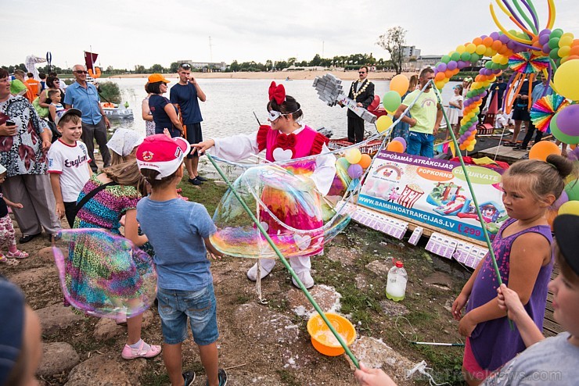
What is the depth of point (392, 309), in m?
3.40
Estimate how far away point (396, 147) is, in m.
5.92
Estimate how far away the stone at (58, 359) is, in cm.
262.9
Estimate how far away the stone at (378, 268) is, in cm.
414.8
